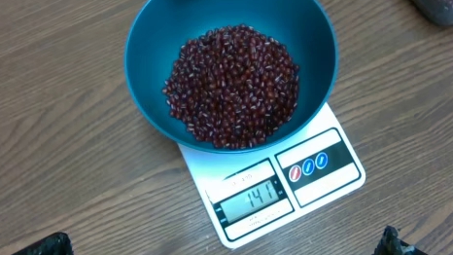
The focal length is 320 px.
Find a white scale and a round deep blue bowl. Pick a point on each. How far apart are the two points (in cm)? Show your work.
White scale: pixel (262, 187), depth: about 29.8 cm
Round deep blue bowl: pixel (267, 3), depth: about 29.2 cm
Gap across the image: about 17.1 cm
Depth gap = 29.8 - 29.2 = 0.6 cm
Straight-line distance = sqrt(gap across the image^2 + depth gap^2) = sqrt(17.1^2 + 0.6^2) = 17.1 cm
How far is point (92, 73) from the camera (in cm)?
36.0
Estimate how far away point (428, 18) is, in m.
0.367
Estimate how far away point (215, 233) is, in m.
0.304
